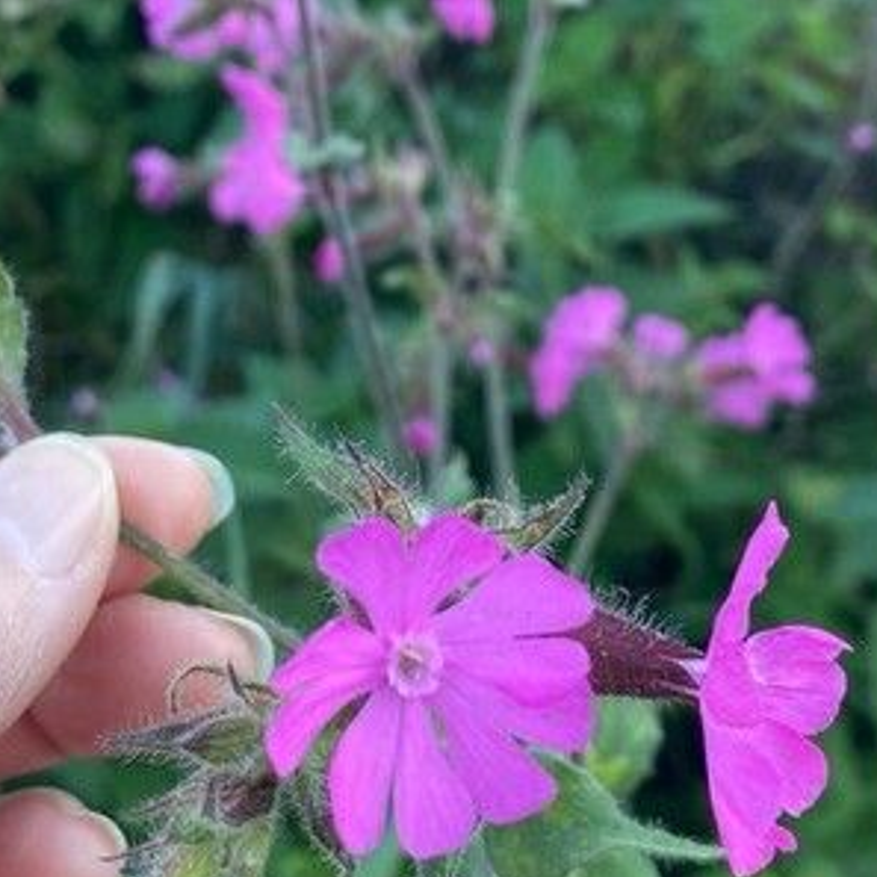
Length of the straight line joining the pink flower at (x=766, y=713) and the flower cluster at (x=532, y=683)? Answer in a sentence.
My estimate is 0.7 inches.
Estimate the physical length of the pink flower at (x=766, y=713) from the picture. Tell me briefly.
1.1 inches or so.
